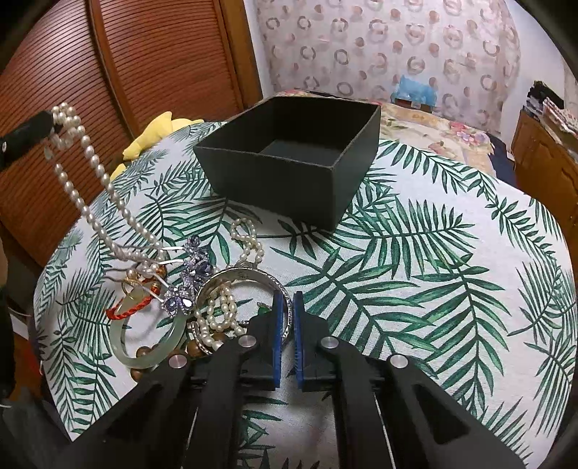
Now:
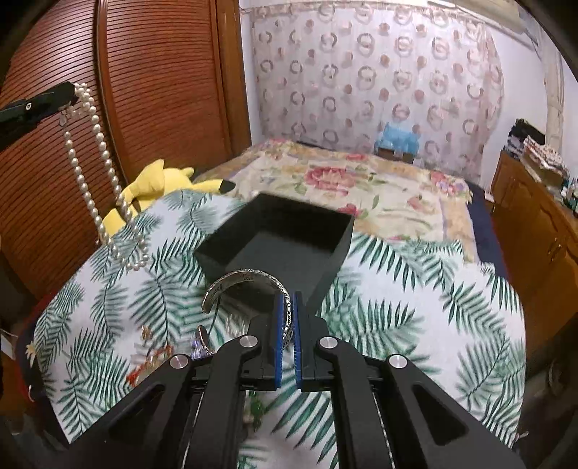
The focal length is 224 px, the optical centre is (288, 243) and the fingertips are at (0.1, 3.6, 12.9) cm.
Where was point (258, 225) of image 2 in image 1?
[272, 132]
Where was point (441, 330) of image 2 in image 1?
[495, 241]
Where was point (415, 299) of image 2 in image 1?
[460, 204]
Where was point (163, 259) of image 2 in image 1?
[165, 182]
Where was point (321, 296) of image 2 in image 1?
[350, 191]
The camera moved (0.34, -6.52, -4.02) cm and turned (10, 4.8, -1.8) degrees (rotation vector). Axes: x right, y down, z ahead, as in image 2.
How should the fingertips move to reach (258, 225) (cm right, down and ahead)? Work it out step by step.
Match in image 1: (272, 132)
Lens distortion: too large to triangulate
Depth ≈ 30.2 cm
Right of the camera = (x − centre x) × depth ÷ focal length = (258 − 288) × 30.2 ÷ 224 = -4.0 cm
Down from the camera = (y − centre y) × depth ÷ focal length = (225 − 243) × 30.2 ÷ 224 = -2.4 cm
Offset = (right, down, depth) − fingertips = (-4.0, -2.4, 30.2) − (0.1, 3.6, 12.9) = (-4.1, -6.0, 17.3) cm
Would closing now pinch that exact spot? no
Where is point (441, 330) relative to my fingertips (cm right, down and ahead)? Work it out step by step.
Match in image 1: (495, 241)
Lens distortion: too large to triangulate
Depth ≈ 18.0 cm
Right of the camera ≈ 16.2 cm
Down from the camera ≈ 9.2 cm
Offset = (right, down, depth) − fingertips = (16.2, 9.2, 18.0) − (0.1, 3.6, 12.9) = (16.1, 5.6, 5.1) cm
Would closing now pinch that exact spot? no
